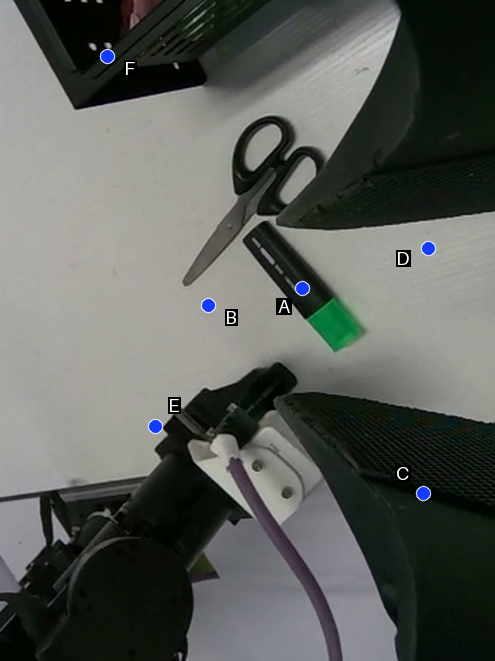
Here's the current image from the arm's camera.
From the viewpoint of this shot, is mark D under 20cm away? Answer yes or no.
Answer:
no
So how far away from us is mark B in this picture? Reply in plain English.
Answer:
Approximately 45.2cm.
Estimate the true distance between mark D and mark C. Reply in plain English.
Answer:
The distance is about 30.0cm.
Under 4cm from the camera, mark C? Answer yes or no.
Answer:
no
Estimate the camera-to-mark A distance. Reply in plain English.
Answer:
The camera is 39.0cm from mark A.
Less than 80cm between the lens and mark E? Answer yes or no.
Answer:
yes
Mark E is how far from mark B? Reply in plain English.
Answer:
It's about 15.9cm.
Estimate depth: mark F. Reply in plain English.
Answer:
It's about 24.5cm away.
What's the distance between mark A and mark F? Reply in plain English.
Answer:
It comes to 20.2cm.
